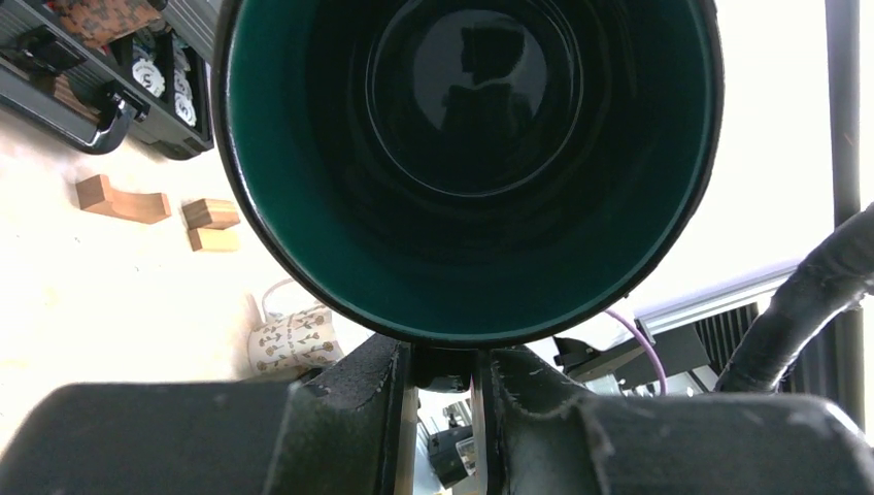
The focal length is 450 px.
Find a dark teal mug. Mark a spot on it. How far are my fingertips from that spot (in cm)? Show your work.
Where the fingertips would meet: pixel (444, 305), depth ≈ 14.9 cm
Dark teal mug: pixel (465, 141), depth ≈ 13.4 cm
Ahead = object depth - fingertip depth = 13.4 - 14.9 = -1.5 cm
Right of the fingertips ≈ 0.6 cm
Down from the fingertips ≈ -5.1 cm
Straight-line distance = √(ahead² + right² + down²) = √((-1.5)² + 0.6² + (-5.1)²) = 5.3 cm
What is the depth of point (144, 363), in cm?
38.2
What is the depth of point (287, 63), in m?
0.102
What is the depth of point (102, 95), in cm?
38.7
